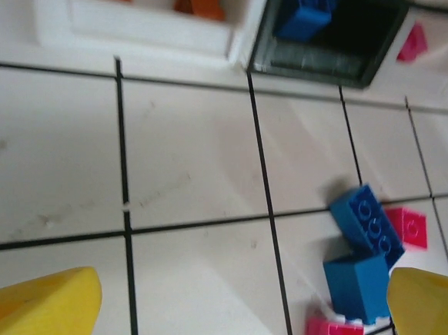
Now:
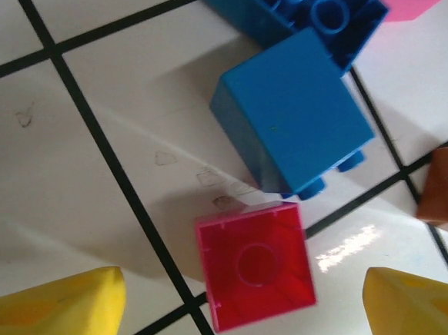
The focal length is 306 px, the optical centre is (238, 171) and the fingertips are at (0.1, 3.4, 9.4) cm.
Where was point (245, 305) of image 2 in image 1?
out of view
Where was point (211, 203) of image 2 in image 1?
[313, 312]
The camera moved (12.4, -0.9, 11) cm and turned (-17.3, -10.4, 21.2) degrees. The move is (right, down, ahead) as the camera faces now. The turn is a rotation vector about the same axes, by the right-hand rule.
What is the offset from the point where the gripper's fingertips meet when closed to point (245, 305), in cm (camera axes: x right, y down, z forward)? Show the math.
In image 1: out of view, so can't triangulate
Depth ≈ 8.9 cm
Right of the camera = (x − centre x) × depth ÷ focal length = (245 − 238) × 8.9 ÷ 306 = 0.2 cm
Down from the camera = (y − centre y) × depth ÷ focal length = (305 − 171) × 8.9 ÷ 306 = 3.9 cm
From the fingertips = (right, down, depth) − fingertips = (0.2, 3.9, 8.9) − (0.1, 3.4, 9.4) = (0.1, 0.5, -0.5) cm
Between the fingers? yes
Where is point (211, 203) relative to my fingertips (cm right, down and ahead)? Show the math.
In image 1: (313, 312)
Lens distortion: small
Corrected for the turn = (313, 312) rotated by (17.3, 10.4, -21.2) degrees = (397, 173)
Disparity in x = 397 − 211 = 186 px
Pixels from centre = 397 − 238 = 159 px
Depth = (focal length × move right − pixels from centre × move ahead) ÷ disparity = (306 × 12.4 − 159 × 11) ÷ 186 = (3794.4 − 1749) ÷ 186 = 2045.4 ÷ 186 = 11.0 cm
Right of the camera = (x − centre x) × depth ÷ focal length = (211 − 238) × 11.0 ÷ 306 = -1.0 cm
Down from the camera = (y − centre y) × depth ÷ focal length = (203 − 171) × 11.0 ÷ 306 = 1.2 cm
From the fingertips = (right, down, depth) − fingertips = (-1.0, 1.2, 11.0) − (0.1, 3.4, 9.4) = (-1.1, -2.2, 1.6) cm
Between the fingers? no
